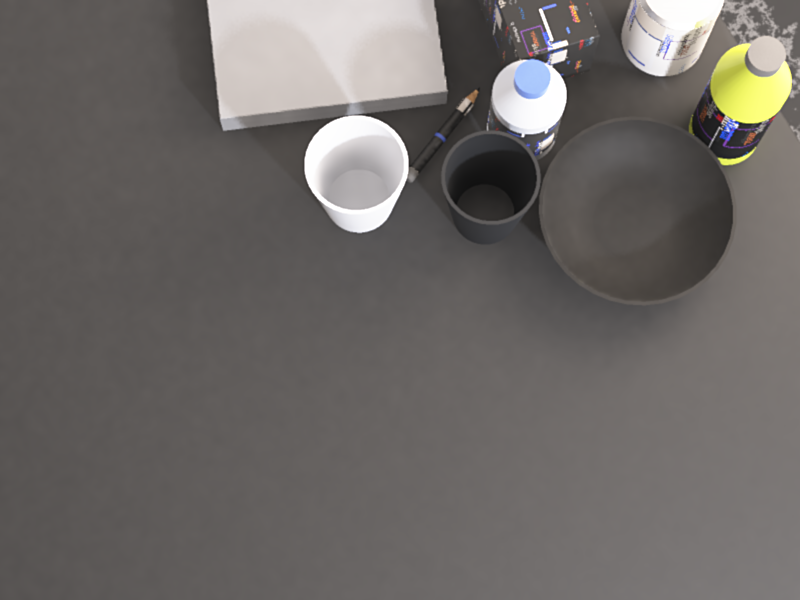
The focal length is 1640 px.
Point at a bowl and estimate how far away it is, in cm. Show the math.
Position in the image: (637, 210)
Opposite edges: (539, 210), (736, 210)
Span in the image = 736 - 539 = 197 px
Real span: about 16.8 cm
Distance = focal length * real span / span in the image = 1640 * 16.8 / 197 = 139.9 cm
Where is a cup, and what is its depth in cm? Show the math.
Position in the image: (356, 171)
Opposite edges: (330, 217), (378, 120)
Span in the image = sqrt((378 - 330)^2 + (217 - 120)^2) = 108 px
Real span: about 9.0 cm
Distance = focal length * real span / span in the image = 1640 * 9.0 / 108 = 136.7 cm
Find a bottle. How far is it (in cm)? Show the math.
Position in the image: (742, 99)
Opposite edges: (710, 78), (774, 116)
Span in the image = sqrt((774 - 710)^2 + (116 - 78)^2) = 74 px
Real span: about 6.1 cm
Distance = focal length * real span / span in the image = 1640 * 6.1 / 74 = 135.2 cm
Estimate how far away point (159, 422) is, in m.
1.399
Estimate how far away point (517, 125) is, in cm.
137.3
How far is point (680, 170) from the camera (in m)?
1.442
